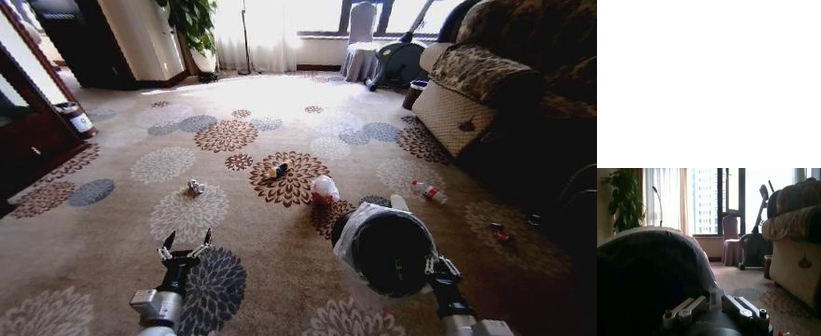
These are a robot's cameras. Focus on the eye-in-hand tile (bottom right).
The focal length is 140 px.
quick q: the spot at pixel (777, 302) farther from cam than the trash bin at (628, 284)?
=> Yes.
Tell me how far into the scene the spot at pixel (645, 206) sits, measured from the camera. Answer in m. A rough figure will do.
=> Seen from the camera, the spot at pixel (645, 206) lies at a depth of 3.48 meters.
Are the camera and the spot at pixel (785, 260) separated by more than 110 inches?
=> No.
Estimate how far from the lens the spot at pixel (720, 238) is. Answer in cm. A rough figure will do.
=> From where the picture was taken, the spot at pixel (720, 238) is about 357 centimeters away.
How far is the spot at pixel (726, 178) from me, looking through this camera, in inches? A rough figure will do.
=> From the viewpoint of this photo, the spot at pixel (726, 178) is 133 inches away.
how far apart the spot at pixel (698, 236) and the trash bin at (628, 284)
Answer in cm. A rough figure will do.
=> Straight-line distance, the spot at pixel (698, 236) to the trash bin at (628, 284): 335 centimeters.
